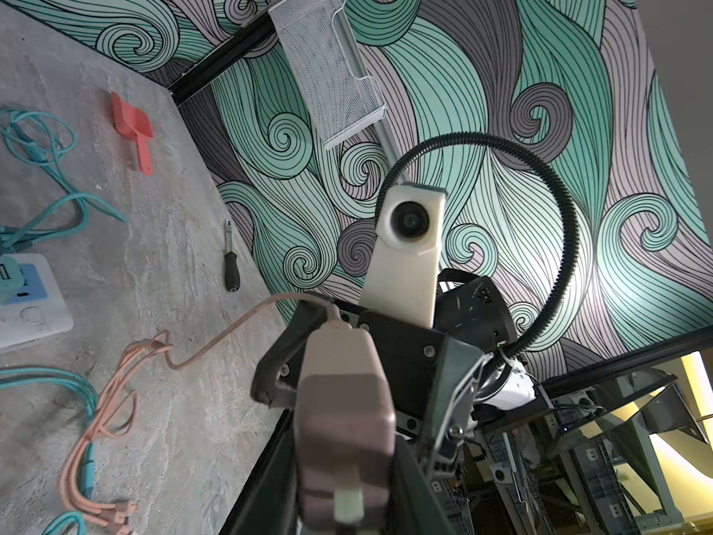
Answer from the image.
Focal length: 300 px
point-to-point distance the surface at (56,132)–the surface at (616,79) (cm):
99
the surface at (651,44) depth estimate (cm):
64
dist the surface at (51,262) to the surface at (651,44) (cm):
105
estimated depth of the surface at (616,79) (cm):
66
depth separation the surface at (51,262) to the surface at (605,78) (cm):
35
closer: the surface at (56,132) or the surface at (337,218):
surface at (56,132)
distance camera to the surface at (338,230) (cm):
78
